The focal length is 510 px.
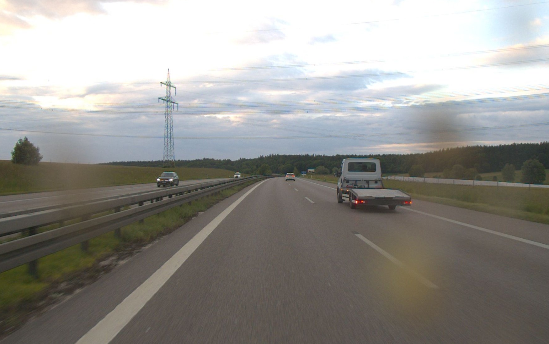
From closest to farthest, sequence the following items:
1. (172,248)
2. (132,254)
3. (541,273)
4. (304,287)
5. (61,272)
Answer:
(304,287) → (61,272) → (541,273) → (132,254) → (172,248)

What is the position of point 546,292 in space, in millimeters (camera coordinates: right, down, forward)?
(3570, 1501, 6630)

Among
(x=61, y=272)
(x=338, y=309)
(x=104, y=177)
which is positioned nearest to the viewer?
(x=338, y=309)

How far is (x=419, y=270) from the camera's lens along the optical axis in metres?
8.01

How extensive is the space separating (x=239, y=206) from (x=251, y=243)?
444 inches

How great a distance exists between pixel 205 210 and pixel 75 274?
12.3 metres

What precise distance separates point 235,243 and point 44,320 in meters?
5.68

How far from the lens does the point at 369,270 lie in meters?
8.02

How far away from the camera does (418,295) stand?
6.40m

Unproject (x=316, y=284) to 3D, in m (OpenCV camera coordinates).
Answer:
(0.57, 1.47, 6.99)

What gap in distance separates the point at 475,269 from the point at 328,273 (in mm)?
2466

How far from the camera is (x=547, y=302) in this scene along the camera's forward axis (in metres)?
6.05

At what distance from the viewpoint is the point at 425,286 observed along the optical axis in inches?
270

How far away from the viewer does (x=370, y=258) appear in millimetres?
9157

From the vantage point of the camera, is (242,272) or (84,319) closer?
(84,319)

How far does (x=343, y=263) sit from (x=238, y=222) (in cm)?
720

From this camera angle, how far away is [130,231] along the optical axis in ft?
37.0

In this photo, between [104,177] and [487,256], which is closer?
[487,256]

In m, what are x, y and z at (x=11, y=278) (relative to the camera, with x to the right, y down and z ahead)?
(-3.60, 1.38, 6.96)

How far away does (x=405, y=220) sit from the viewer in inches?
648

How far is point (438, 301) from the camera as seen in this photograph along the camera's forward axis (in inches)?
240

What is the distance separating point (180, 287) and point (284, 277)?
1568 mm

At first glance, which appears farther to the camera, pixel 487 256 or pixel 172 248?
pixel 172 248
